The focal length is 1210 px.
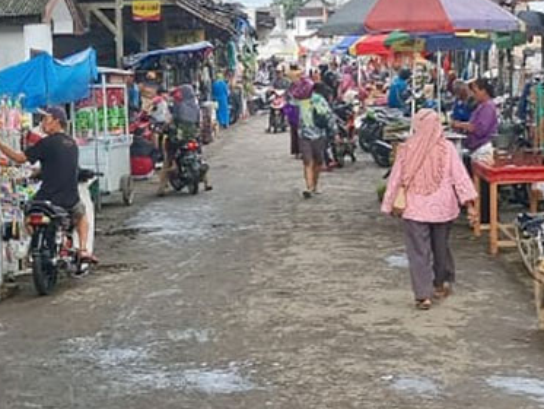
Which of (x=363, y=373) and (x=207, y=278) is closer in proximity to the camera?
(x=363, y=373)

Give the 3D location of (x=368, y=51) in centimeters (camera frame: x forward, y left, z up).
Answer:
(2245, -175, 280)

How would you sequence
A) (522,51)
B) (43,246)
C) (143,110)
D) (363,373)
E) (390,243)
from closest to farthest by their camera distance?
(363,373), (43,246), (390,243), (143,110), (522,51)

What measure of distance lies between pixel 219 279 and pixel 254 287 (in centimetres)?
61

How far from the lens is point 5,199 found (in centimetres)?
1246

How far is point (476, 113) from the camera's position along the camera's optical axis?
13.9 meters

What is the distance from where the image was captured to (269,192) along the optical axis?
19.2 metres

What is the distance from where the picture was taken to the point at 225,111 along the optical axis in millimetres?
39397

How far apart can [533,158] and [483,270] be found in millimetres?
2064

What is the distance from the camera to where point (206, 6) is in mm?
33291

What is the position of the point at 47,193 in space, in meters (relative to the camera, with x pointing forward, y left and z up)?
(11.34, 2.13, 0.10)

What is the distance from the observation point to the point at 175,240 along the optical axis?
14319 millimetres

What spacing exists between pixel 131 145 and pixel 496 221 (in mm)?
10345

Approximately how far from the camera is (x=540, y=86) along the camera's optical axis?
68.1ft

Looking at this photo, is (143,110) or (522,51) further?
(522,51)

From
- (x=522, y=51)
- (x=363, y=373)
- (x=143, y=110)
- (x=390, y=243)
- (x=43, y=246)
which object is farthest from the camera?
(x=522, y=51)

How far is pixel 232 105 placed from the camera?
4398cm

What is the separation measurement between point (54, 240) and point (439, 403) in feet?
16.5

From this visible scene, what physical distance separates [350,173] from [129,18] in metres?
8.33

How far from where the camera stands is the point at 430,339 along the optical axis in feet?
28.5

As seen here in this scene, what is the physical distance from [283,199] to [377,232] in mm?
4134

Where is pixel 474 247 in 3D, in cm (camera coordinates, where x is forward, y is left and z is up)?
(1295, -211, -45)
